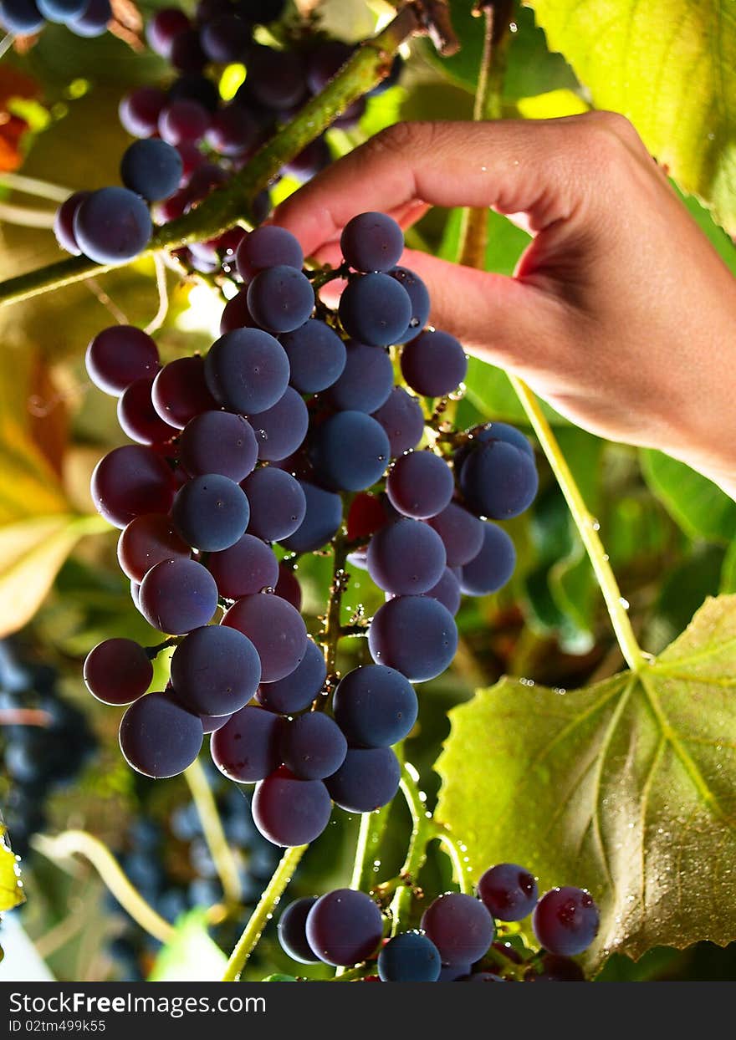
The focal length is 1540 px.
estimated depth of the single grape at (215, 671) - 32.4 centimetres.
point-to-point distance the single grape at (215, 671)–the bunch of grapes at (298, 494) - 4.8 centimetres.
the single grape at (215, 671) - width - 2.0 centimetres.
width (the bunch of grapes at (298, 494)) - 9.7 centimetres.
